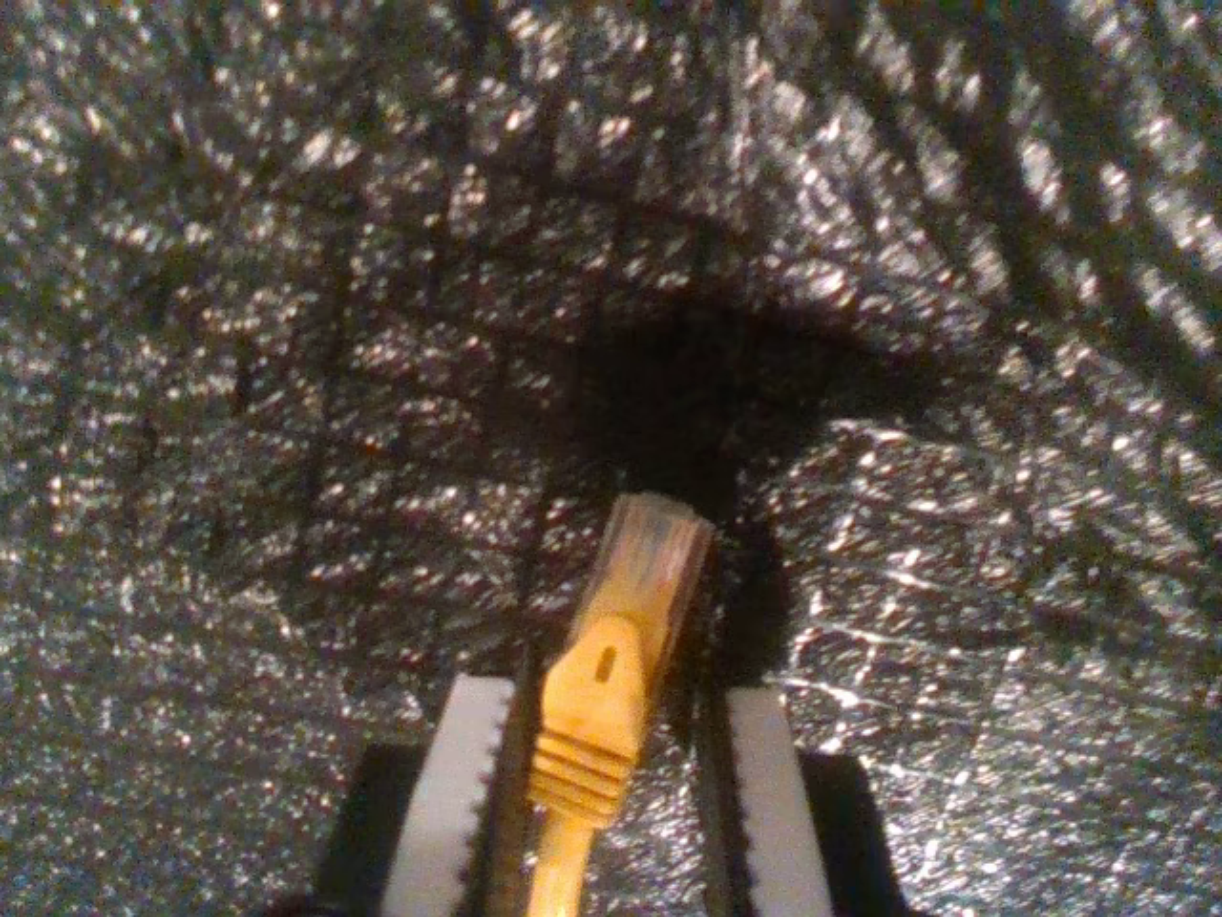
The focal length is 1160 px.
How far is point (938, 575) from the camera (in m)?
0.141
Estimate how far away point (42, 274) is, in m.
0.121
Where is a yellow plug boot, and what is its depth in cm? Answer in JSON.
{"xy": [600, 688], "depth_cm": 12.6}
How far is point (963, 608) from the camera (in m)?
0.144
